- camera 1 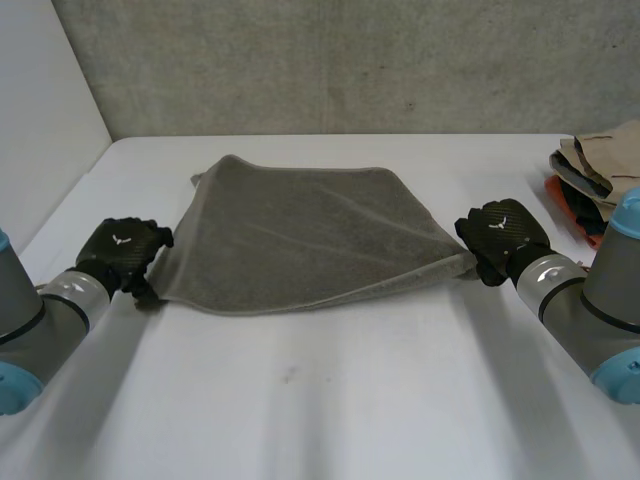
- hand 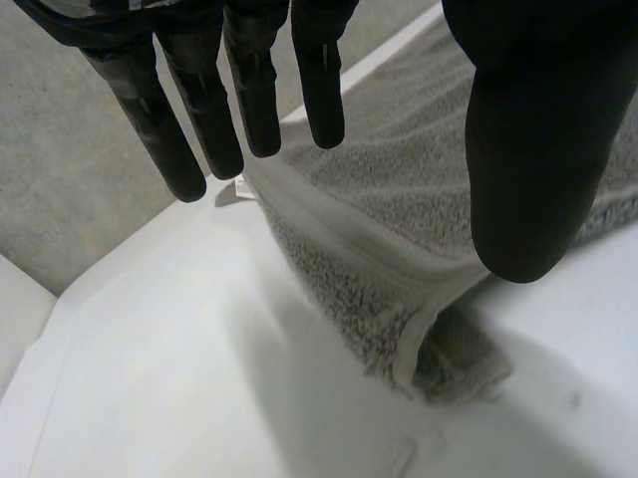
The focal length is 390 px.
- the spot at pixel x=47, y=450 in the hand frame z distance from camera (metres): 0.236
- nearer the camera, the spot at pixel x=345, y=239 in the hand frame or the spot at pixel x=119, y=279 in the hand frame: spot at pixel x=345, y=239 in the hand frame
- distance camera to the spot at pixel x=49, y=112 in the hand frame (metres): 0.524
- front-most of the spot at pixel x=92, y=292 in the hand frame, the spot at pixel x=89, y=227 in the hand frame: spot at pixel x=92, y=292 in the hand frame
